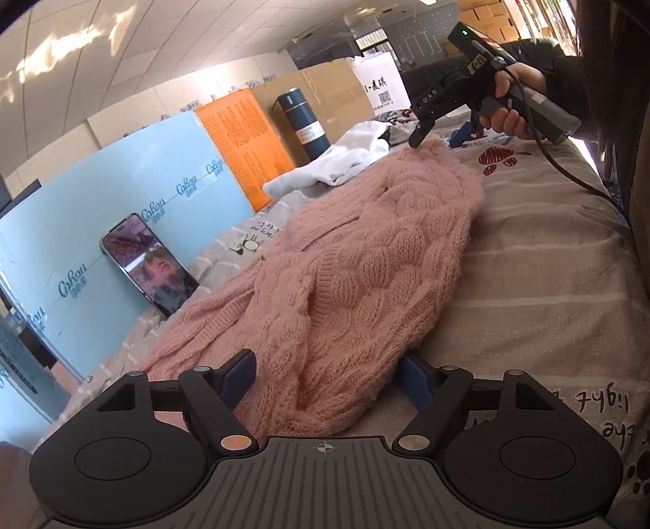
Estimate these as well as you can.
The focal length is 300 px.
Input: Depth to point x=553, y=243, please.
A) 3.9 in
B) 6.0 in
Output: B
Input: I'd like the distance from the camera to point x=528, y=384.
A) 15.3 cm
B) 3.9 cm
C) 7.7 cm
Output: C
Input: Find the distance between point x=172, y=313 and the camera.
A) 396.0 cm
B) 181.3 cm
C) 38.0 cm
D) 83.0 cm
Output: C
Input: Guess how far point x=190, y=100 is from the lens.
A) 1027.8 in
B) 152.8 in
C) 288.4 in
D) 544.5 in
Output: B
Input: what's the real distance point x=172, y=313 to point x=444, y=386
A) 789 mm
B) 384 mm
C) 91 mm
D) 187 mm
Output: B
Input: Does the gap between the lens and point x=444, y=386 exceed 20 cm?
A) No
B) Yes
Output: A
